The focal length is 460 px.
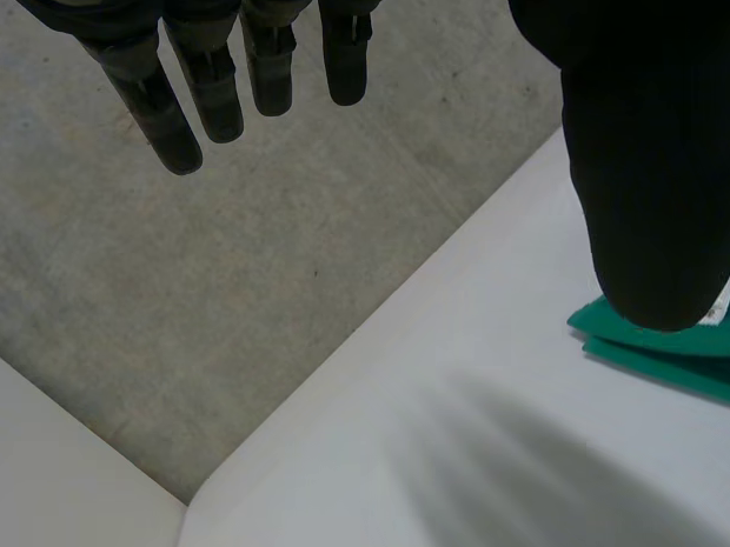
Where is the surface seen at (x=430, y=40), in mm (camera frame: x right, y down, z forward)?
(93, -334, 660)

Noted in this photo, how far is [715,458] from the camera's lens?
20.6 cm

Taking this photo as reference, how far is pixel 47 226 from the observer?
1.898 ft

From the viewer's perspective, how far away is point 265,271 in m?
0.643

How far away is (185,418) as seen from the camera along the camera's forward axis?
640mm

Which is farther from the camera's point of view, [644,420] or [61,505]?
[61,505]

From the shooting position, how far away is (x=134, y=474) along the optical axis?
0.603 meters

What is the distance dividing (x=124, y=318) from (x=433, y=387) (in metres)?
0.434

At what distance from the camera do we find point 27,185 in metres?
0.569

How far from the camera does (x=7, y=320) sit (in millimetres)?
580

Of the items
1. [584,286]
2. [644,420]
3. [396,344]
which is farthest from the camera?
[396,344]

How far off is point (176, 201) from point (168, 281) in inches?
4.23

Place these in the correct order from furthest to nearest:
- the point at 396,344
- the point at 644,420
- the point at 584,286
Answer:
the point at 396,344 → the point at 584,286 → the point at 644,420

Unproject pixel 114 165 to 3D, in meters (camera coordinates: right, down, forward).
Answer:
(-0.322, -0.139, 0.588)

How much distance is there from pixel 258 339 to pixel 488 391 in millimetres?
387

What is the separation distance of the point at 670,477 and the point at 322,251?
0.505 meters

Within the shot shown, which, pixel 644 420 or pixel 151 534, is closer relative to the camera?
pixel 644 420

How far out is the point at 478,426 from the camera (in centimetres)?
32.8

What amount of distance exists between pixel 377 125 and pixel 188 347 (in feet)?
1.335

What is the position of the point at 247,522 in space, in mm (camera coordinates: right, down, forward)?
(-118, 252, 460)

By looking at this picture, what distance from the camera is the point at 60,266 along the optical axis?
1.924 ft

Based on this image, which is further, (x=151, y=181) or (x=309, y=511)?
(x=151, y=181)

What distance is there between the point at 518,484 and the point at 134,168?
0.569 metres
